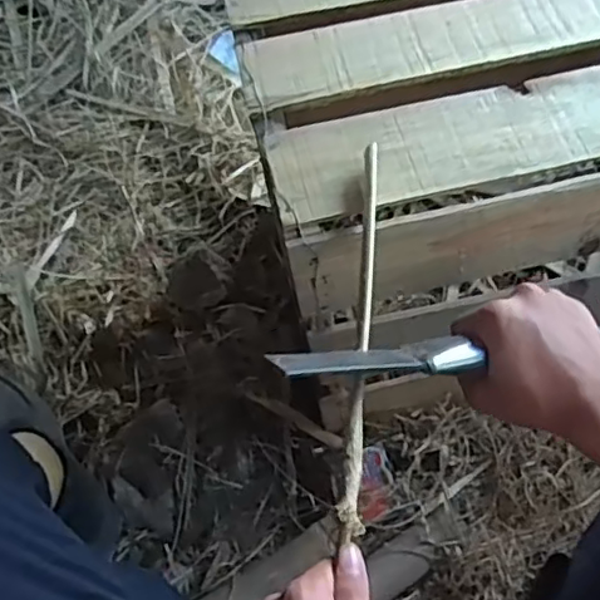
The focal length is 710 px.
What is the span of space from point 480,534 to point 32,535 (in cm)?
44.4

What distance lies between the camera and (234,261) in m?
0.94

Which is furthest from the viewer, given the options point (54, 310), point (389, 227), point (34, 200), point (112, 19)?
point (112, 19)

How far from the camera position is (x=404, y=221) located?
1.704 feet

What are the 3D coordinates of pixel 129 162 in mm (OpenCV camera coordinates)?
(-238, -192, 1046)

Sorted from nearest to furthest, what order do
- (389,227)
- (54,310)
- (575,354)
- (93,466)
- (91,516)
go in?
(575,354), (389,227), (91,516), (93,466), (54,310)

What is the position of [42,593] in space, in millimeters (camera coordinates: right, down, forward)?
(-119, 136, 329)

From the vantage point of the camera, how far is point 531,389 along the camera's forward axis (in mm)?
425

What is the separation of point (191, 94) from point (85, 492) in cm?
63.1

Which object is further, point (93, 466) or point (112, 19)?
point (112, 19)

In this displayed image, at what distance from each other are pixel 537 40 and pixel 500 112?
0.301 feet

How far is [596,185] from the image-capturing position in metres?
0.52

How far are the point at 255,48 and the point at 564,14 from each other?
0.27 m

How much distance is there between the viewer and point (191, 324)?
2.999 ft

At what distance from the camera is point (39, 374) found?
0.89 meters

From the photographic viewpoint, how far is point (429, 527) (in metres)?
0.68

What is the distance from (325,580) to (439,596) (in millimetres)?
342

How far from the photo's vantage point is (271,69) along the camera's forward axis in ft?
2.02

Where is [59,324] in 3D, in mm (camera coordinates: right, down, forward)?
(-301, 33, 923)

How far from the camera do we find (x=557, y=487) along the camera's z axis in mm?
675

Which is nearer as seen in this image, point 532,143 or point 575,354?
point 575,354

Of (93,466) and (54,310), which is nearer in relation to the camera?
(93,466)

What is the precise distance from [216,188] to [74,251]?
0.684 feet
